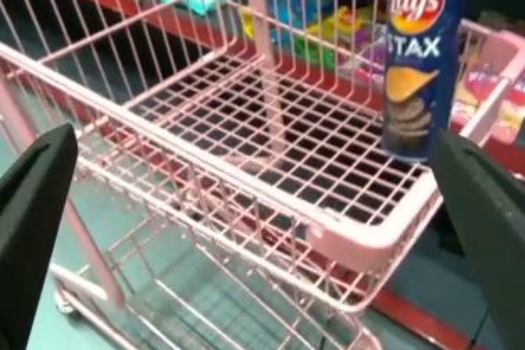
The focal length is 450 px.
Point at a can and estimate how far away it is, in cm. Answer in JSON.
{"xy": [428, 45], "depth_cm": 38.6}
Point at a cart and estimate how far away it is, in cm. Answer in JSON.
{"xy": [361, 232], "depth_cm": 24.5}
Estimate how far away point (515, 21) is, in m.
0.789
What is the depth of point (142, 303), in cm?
95.9
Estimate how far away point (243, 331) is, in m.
0.921
